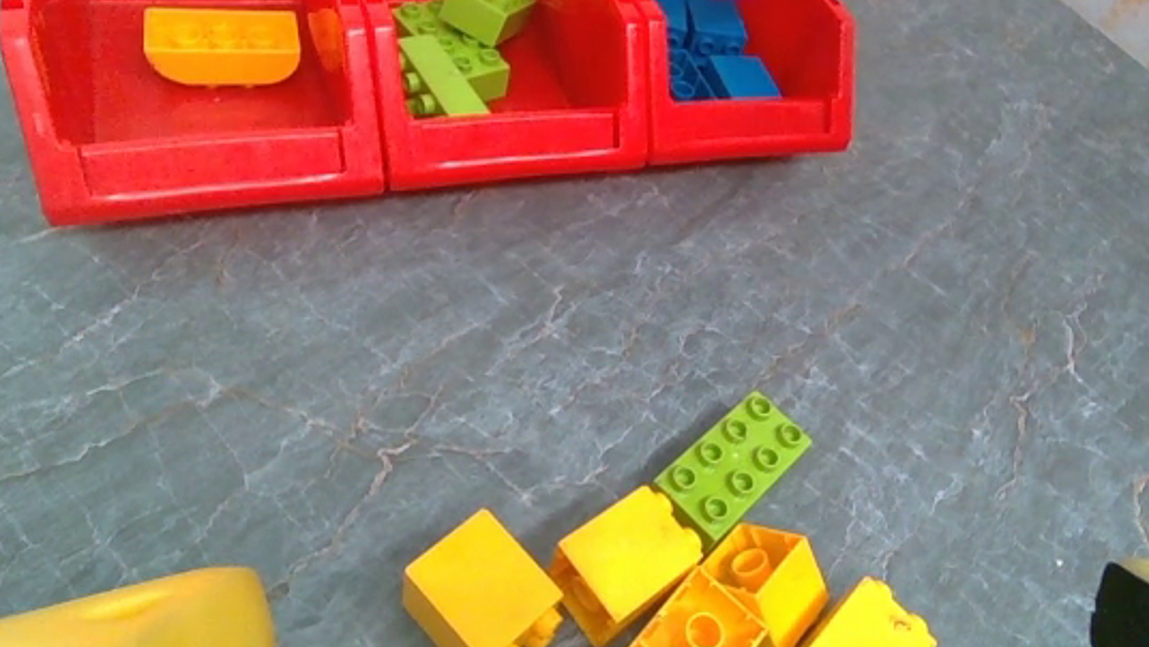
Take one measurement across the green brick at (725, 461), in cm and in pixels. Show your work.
True size ≈ 3.0 cm
Edges: (704, 440), (760, 496)
Size in pixels = sqrt((760 - 704)^2 + (496 - 440)^2) = 79 px
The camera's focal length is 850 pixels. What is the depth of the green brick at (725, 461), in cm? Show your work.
Depth = focal length * true size / size in pixels = 850 * 3.0 / 79 = 32.3 cm
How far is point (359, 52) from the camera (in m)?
0.335
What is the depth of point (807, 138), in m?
0.440
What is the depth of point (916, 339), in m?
0.415
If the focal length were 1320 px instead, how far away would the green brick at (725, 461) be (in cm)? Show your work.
Depth = focal length * true size / size in pixels = 1320 * 3.0 / 79 = 50.1 cm
